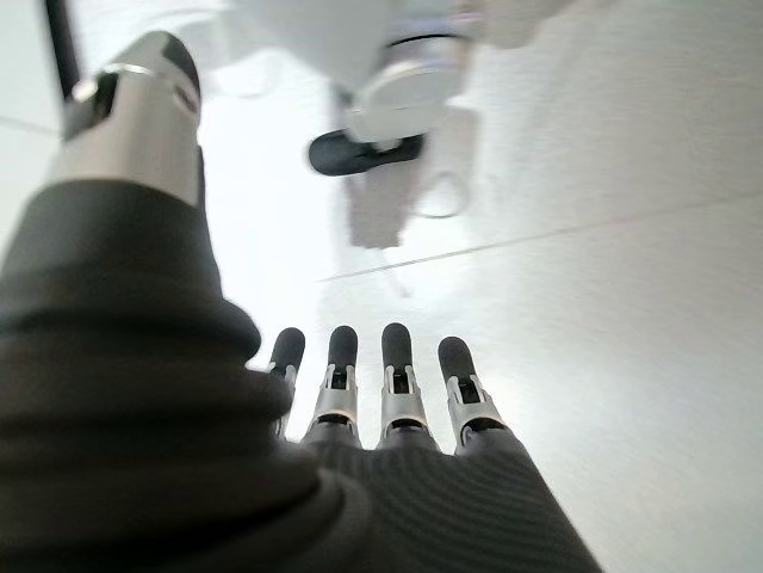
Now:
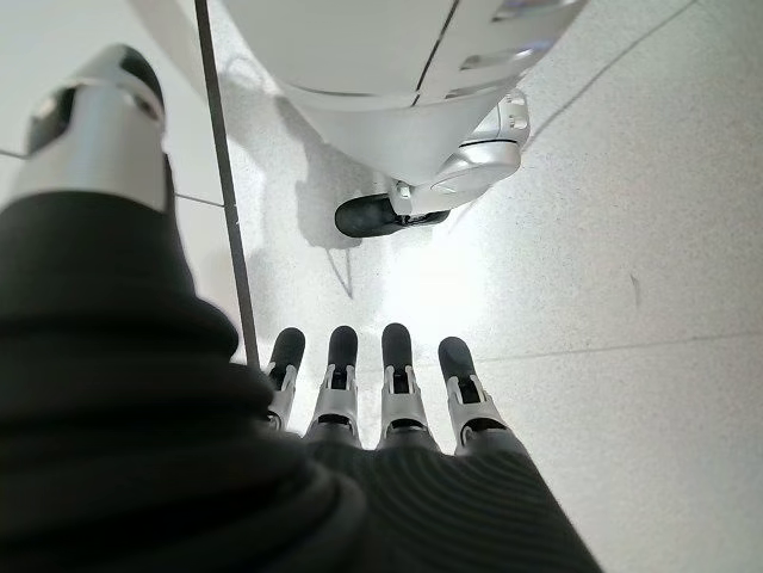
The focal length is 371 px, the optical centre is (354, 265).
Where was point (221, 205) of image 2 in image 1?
[48, 128]
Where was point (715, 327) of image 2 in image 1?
[578, 217]
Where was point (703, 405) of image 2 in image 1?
[573, 297]
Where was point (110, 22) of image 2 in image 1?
out of view
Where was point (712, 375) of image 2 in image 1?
[579, 266]
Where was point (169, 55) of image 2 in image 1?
out of view
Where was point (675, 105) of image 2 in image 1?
out of view
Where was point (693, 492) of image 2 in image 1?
[573, 387]
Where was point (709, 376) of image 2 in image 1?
[576, 268]
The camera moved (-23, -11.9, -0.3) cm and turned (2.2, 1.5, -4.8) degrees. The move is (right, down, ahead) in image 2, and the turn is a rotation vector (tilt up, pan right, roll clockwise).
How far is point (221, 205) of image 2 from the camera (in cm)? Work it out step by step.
In image 1: (48, 128)
Lens distortion: too large to triangulate
Estimated depth ≈ 52.7 cm
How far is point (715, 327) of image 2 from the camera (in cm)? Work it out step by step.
In image 1: (578, 217)
Lens distortion: too large to triangulate
Estimated depth ≈ 59.2 cm
